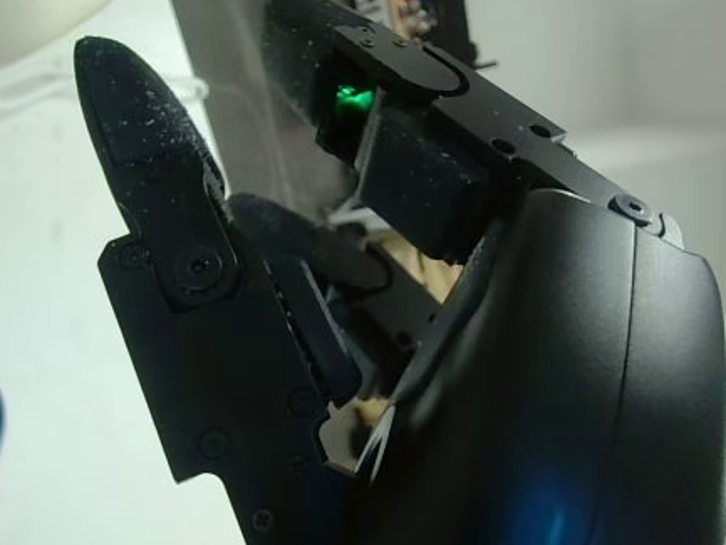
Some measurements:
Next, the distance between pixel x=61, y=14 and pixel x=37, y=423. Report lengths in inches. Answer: Straight line: 9.2 inches.
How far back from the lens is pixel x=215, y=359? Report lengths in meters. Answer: Around 0.072 meters.
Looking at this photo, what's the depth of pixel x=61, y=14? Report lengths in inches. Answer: Approximately 4.9 inches.
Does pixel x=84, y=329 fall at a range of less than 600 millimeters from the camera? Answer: yes
